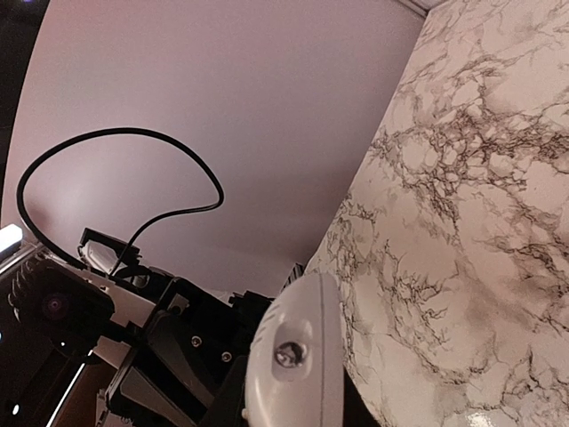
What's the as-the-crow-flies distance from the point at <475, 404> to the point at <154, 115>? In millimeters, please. around 756 mm
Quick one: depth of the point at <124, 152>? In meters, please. around 0.68 m
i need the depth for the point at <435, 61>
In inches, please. around 18 in
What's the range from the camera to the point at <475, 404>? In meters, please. around 0.17 m
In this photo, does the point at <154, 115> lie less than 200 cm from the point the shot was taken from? yes
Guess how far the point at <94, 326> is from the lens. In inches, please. around 5 in
